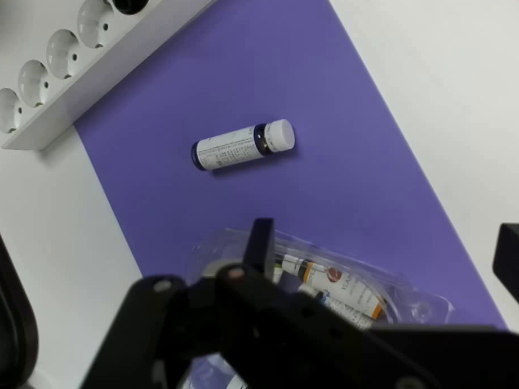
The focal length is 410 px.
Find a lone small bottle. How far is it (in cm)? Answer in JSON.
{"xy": [241, 144], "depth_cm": 29.5}
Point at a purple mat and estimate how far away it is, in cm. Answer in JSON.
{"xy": [308, 85], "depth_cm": 30.0}
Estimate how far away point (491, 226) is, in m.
0.264
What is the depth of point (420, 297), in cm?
28.1
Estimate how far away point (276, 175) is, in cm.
31.5
